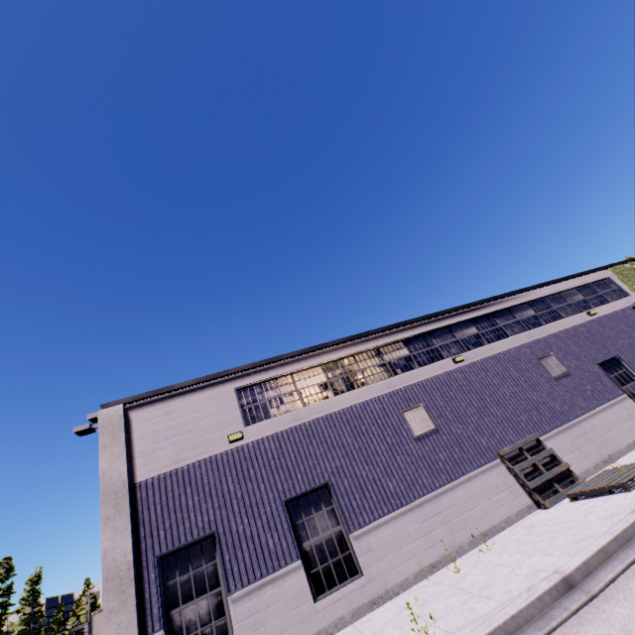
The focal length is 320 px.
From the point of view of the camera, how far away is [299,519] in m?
9.42

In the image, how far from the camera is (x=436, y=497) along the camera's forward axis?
10172mm

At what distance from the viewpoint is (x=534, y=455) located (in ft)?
36.4

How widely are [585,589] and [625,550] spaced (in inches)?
55.2

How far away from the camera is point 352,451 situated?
420 inches

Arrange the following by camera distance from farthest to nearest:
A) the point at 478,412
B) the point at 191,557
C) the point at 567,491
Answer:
the point at 478,412 > the point at 567,491 > the point at 191,557

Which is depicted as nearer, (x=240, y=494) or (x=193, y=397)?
(x=240, y=494)

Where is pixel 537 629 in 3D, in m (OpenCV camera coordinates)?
(3.30, 4.68, 4.76)

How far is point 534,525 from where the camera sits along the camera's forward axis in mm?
8945

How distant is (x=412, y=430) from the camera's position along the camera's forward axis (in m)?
11.4

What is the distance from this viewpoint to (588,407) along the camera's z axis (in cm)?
1305

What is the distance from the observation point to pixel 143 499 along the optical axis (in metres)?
9.05

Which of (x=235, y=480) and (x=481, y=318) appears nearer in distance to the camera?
(x=235, y=480)

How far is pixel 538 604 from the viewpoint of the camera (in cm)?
516

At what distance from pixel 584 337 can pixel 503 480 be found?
9.29m

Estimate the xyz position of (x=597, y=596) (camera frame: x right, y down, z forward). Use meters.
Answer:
(4.40, 4.39, 4.99)

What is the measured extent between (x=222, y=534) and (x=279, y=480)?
2016mm

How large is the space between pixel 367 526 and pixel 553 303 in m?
15.0

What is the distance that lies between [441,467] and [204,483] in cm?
766

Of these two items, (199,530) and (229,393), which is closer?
(199,530)

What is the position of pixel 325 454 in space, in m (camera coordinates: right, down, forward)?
(0.28, 4.53, 10.48)

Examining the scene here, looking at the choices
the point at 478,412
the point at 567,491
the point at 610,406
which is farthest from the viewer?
the point at 610,406

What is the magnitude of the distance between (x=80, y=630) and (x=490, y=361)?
79.4 meters
